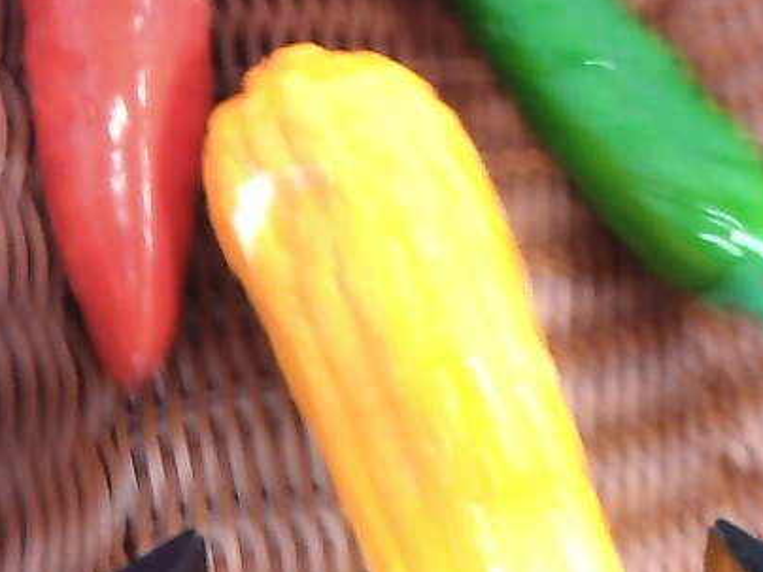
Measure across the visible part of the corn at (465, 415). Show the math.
True size ≈ 4.4 cm
Endpoints: (330, 478), (559, 373)
Size in pixels = √((559 − 330)² + (478 − 373)²) = 252 px
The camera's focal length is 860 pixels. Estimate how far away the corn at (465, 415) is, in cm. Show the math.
Depth = focal length × true size ÷ size in pixels = 860 × 4.4 ÷ 252 = 15.0 cm
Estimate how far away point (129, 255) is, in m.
0.153
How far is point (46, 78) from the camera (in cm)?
14.8
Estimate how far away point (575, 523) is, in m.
0.144
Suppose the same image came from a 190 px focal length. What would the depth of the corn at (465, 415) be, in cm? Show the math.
Depth = focal length × true size ÷ size in pixels = 190 × 4.4 ÷ 252 = 3.3 cm
